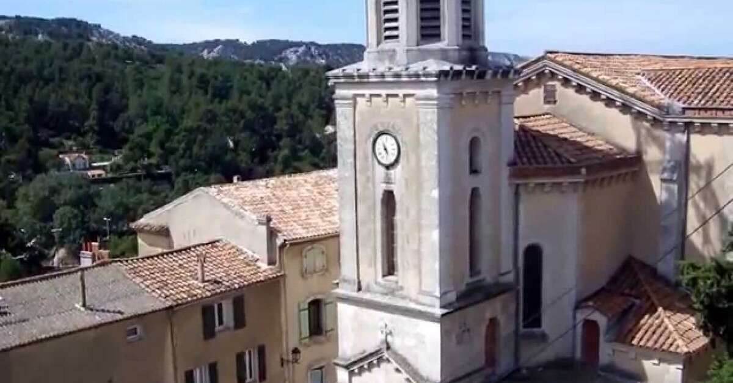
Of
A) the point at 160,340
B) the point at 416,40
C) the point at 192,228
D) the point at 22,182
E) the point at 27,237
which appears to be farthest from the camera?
the point at 22,182

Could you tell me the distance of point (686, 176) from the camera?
22.8 m

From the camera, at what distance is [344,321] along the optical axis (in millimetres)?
22188

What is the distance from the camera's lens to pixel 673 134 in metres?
22.6

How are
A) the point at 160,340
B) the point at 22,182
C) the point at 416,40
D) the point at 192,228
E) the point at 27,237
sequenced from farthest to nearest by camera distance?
the point at 22,182 → the point at 27,237 → the point at 192,228 → the point at 160,340 → the point at 416,40

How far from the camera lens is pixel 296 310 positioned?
28.3 meters

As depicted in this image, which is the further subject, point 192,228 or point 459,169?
point 192,228

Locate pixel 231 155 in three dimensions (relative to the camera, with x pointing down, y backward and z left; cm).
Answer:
(-315, -7669, 1182)

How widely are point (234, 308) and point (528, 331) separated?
29.7 feet

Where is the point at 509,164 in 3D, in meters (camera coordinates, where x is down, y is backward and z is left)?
(-0.66, -21.61, -3.52)

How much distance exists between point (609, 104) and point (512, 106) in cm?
342

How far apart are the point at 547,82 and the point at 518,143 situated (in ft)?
9.83

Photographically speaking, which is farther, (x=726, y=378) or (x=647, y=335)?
(x=647, y=335)

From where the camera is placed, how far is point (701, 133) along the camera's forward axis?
2234cm

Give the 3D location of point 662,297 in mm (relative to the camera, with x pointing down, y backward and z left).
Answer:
(2646, -21859, -7367)

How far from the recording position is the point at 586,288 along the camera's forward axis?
73.5 ft

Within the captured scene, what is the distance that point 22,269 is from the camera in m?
50.3

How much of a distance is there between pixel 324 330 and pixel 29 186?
46651 millimetres

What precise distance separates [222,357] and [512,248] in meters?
9.64

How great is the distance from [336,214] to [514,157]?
9755mm

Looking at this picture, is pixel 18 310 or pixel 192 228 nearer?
pixel 18 310

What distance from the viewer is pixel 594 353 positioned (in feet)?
72.6

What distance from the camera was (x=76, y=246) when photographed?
61.0 m
